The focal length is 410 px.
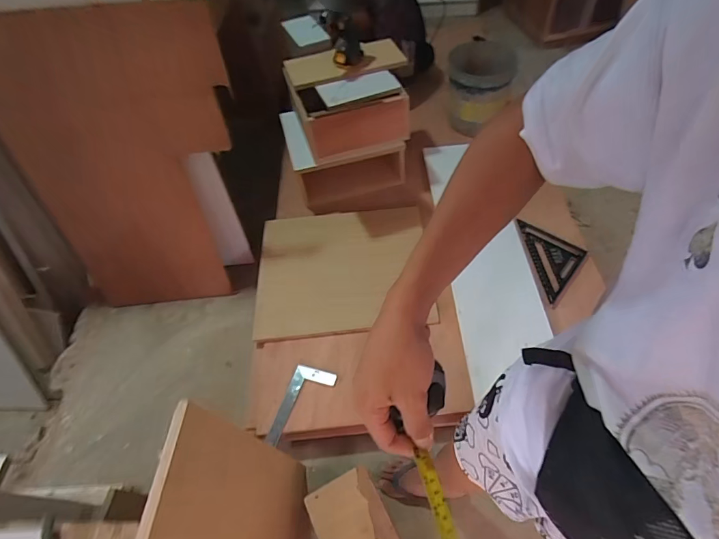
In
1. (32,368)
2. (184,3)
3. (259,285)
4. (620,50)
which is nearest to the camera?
(620,50)

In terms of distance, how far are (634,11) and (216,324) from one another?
1.630 meters

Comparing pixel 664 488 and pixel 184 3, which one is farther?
pixel 184 3

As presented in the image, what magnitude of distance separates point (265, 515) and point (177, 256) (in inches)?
42.60

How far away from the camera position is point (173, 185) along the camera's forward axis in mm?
1570

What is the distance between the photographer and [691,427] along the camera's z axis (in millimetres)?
287

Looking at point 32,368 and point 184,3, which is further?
point 32,368

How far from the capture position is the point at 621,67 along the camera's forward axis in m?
0.267

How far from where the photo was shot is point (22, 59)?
132.6cm

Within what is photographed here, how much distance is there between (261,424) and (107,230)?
39.88 inches

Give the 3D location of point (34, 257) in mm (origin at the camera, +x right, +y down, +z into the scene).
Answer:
(-1329, -49, 1823)

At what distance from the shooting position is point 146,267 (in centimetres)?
175.5

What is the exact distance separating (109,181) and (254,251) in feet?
1.865

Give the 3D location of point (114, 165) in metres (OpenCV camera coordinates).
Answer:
(-0.862, -0.370, 1.540)

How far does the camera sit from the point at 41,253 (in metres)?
1.804

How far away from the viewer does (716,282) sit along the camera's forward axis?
0.715 feet

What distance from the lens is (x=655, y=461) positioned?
1.005 ft

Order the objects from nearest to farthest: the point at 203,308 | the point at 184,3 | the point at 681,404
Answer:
the point at 681,404, the point at 184,3, the point at 203,308

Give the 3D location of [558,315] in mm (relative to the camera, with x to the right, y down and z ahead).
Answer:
(691, 160, 1344)

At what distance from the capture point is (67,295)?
6.000 ft

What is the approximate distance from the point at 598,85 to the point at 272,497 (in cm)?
117.2

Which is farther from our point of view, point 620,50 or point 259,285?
point 259,285

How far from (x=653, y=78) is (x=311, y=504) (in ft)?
3.837
